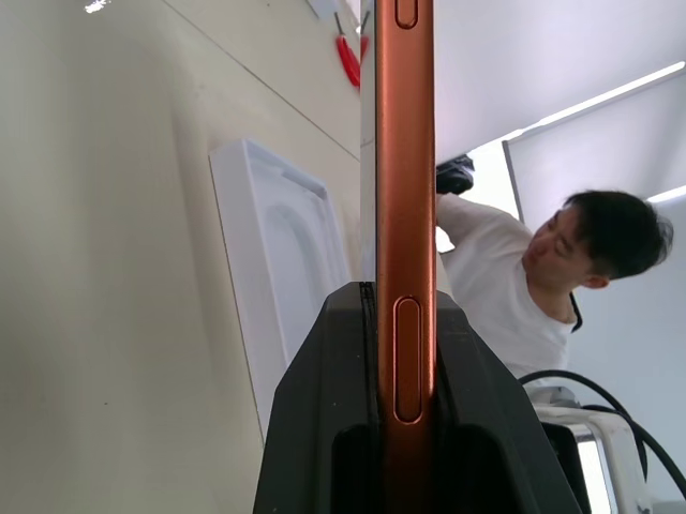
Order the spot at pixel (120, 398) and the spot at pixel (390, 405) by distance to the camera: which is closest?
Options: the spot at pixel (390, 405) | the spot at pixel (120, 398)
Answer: the spot at pixel (390, 405)
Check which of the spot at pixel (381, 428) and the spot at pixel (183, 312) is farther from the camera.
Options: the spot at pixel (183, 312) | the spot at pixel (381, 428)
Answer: the spot at pixel (183, 312)
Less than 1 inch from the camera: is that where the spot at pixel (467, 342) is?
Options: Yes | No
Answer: No
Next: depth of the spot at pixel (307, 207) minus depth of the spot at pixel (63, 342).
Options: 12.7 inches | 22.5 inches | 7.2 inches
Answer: 7.2 inches
